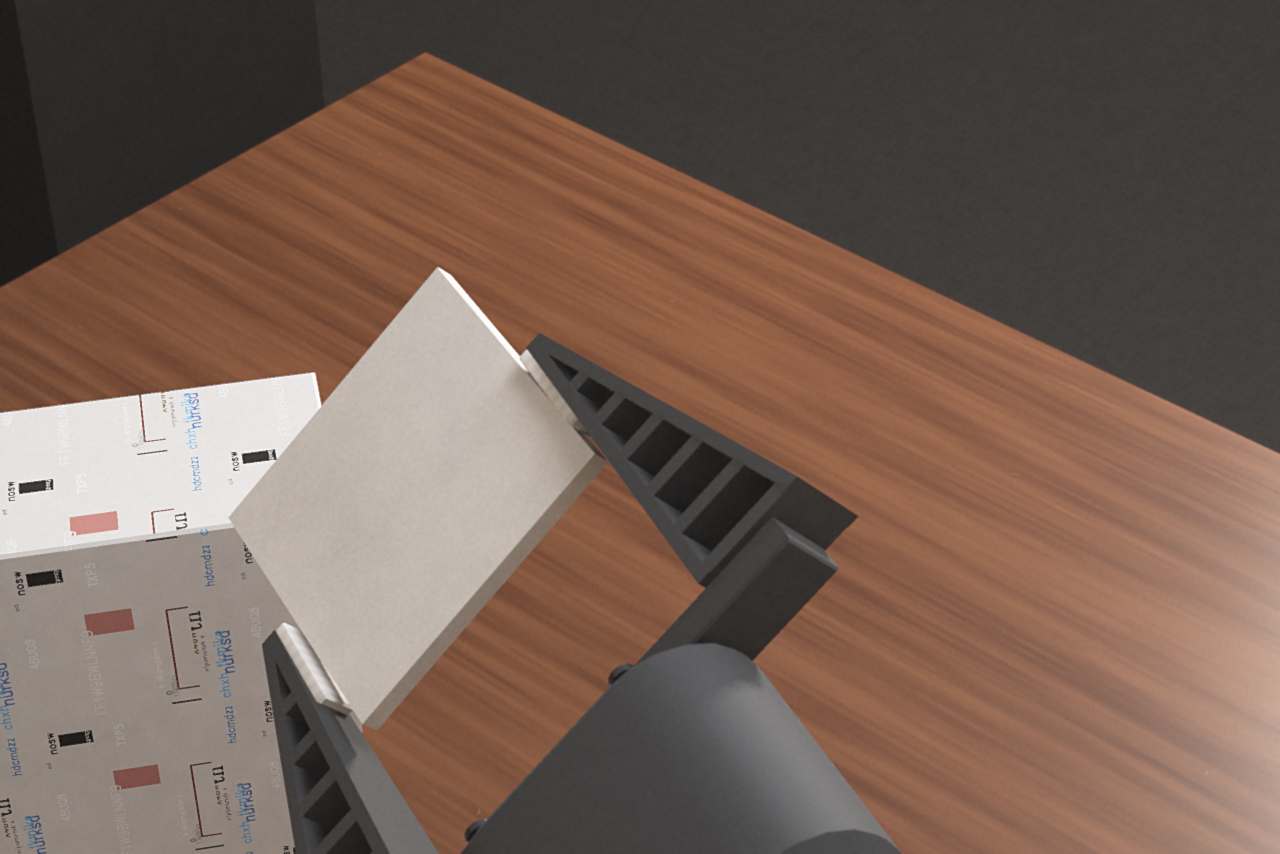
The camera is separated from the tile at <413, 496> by 0.462 metres.
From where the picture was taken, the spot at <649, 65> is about 2.742 metres away.
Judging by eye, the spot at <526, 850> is 0.395 metres from the camera.
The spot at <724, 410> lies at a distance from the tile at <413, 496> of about 0.500 metres.
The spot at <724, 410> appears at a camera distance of 0.957 metres.
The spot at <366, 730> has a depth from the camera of 0.829 metres.
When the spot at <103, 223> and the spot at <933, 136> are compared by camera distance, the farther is the spot at <933, 136>.
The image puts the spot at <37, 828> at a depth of 0.633 metres.
